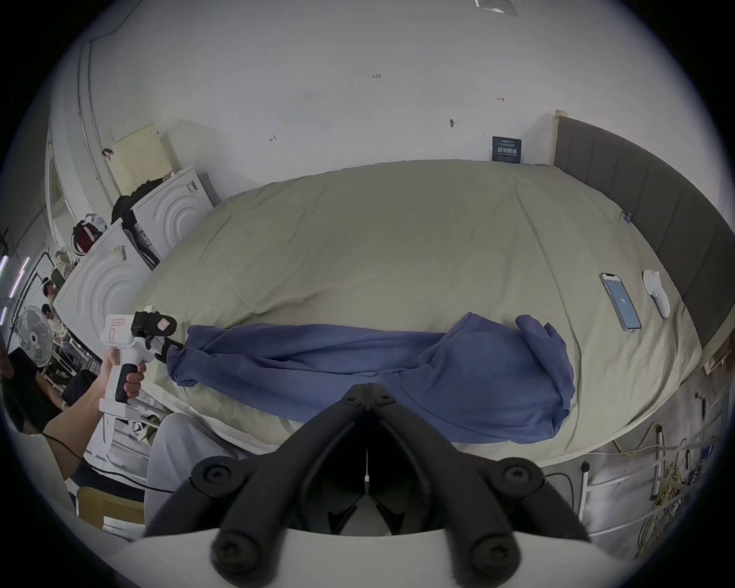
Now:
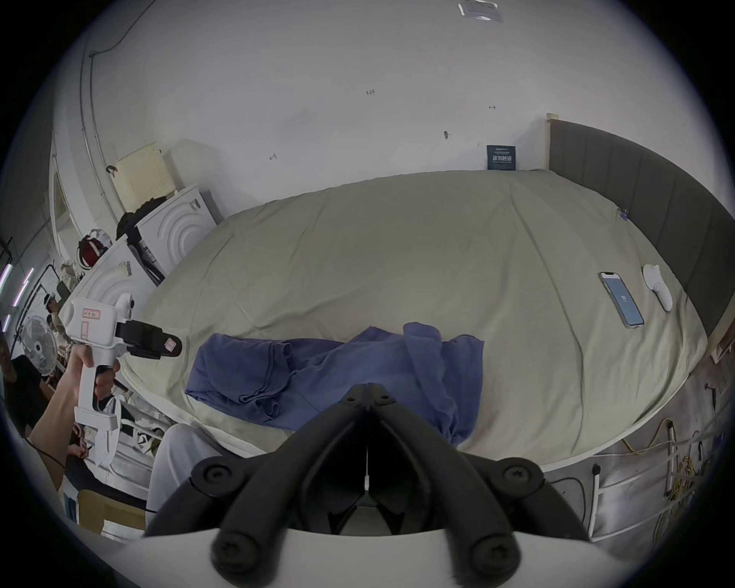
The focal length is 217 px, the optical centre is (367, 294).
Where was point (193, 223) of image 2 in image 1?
[189, 205]
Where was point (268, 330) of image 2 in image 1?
[266, 316]
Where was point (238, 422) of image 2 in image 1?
[235, 411]
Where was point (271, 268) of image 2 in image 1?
[269, 253]
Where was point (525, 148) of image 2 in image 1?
[531, 142]
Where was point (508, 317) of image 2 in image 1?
[510, 313]
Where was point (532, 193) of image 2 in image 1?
[537, 189]
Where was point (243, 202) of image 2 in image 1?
[241, 184]
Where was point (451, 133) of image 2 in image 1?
[457, 122]
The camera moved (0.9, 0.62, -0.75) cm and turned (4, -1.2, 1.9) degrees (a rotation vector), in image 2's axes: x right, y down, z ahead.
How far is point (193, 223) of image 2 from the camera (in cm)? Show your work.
Match in image 1: (189, 205)
Lens distortion: too large to triangulate
Estimated depth ≈ 106.9 cm
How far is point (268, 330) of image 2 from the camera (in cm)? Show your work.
Match in image 1: (266, 316)
Lens distortion: too large to triangulate
Estimated depth ≈ 37.7 cm
